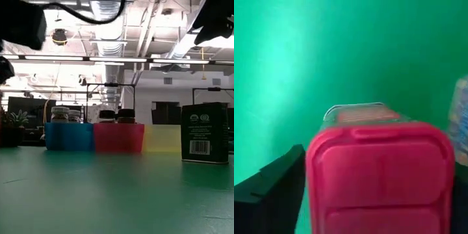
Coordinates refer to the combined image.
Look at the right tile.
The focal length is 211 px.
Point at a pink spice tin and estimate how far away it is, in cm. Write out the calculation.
Pixel: (381, 170)
Edges: (306, 169), (454, 169)
Apparent span = 454 - 306 = 148 px
Actual span ≈ 4.8 cm
Distance = focal length · actual span / apparent span = 211 · 4.8 / 148 = 6.8 cm
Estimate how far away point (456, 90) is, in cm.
14.6
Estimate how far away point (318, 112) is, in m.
0.149
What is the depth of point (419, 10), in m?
0.137
